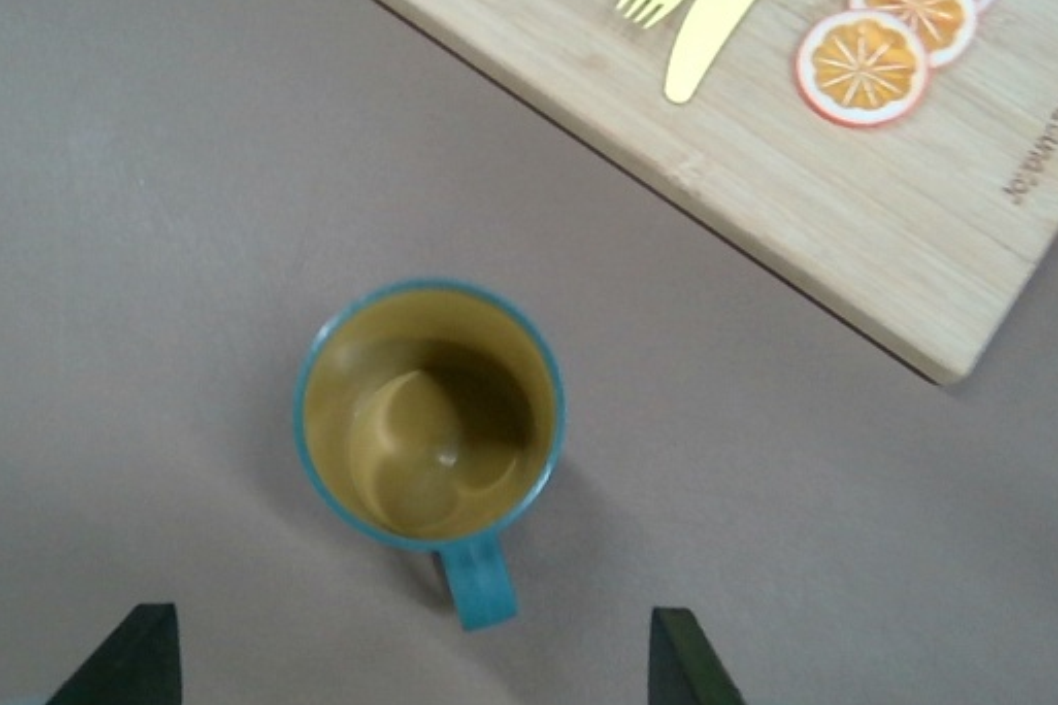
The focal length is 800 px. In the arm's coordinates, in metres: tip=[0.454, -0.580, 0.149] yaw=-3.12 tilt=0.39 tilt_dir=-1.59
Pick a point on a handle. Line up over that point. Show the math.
Handle: pixel (473, 563)
Going straight down, the gripper lands at: (433, 626)
Error right in the picture ≈ 0.014 m
Error up in the picture ≈ 0.020 m
Picture right, in the arm's axes = (cos(yaw), sin(yaw)) = (cos(-3.12), sin(-3.12)) = (-1.000, -0.022)
Picture up, in the arm's axes = (-sin(yaw), cos(yaw)) = (0.022, -1.000)
Move = error right × picture right + error up × picture up = 0.014 × (-1.000, -0.022) + 0.020 × (0.022, -1.000) = (-0.014, -0.020) m
Target = tip + move = (0.454, -0.580) + (-0.014, -0.020) = (0.440, -0.600) m
Length of the move = √((-0.014)² + (-0.020)²) = 0.024 m
Lined up before moving (within 0.02 m)? 0.024 ≥ 0.02, so no
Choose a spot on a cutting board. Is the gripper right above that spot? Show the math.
Cutting board: pixel (914, 223)
Going straight down, the gripper lands at: (433, 626)
Error right in the picture ≈ 0.211 m
Error up in the picture ≈ 0.163 m
Picture right, in the arm's axes = (cos(yaw), sin(yaw)) = (cos(-3.12), sin(-3.12)) = (-1.000, -0.022)
Picture up, in the arm's axes = (-sin(yaw), cos(yaw)) = (0.022, -1.000)
Move = error right × picture right + error up × picture up = 0.211 × (-1.000, -0.022) + 0.163 × (0.022, -1.000) = (-0.207, -0.168) m
Target = tip + move = (0.454, -0.580) + (-0.207, -0.168) = (0.247, -0.748) m
Length of the move = √((-0.207)² + (-0.168)²) = 0.267 m
Lined up (within 0.02 m)? 0.267 ≥ 0.02, so no
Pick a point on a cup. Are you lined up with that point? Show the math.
Cup: pixel (427, 415)
Going straight down, the gripper lands at: (433, 626)
Error right in the picture ≈ -0.002 m
Error up in the picture ≈ 0.084 m
Picture right, in the arm's axes = (cos(yaw), sin(yaw)) = (cos(-3.12), sin(-3.12)) = (-1.000, -0.022)
Picture up, in the arm's axes = (-sin(yaw), cos(yaw)) = (0.022, -1.000)
Move = error right × picture right + error up × picture up = -0.002 × (-1.000, -0.022) + 0.084 × (0.022, -1.000) = (0.004, -0.084) m
Target = tip + move = (0.454, -0.580) + (0.004, -0.084) = (0.458, -0.664) m
Length of the move = √(0.004² + (-0.084)²) = 0.084 m
Lined up (within 0.02 m)? 0.084 ≥ 0.02, so no
